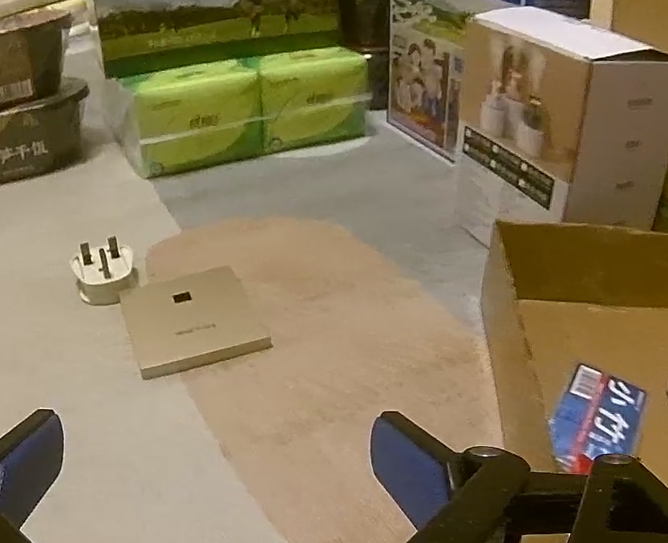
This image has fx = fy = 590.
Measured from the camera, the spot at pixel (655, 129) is 40.2 centimetres away.
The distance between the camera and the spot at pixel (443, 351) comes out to 38.2 centimetres.
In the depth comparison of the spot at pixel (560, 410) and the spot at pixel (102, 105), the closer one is the spot at pixel (560, 410).
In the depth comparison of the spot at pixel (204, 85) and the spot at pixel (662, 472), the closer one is the spot at pixel (662, 472).
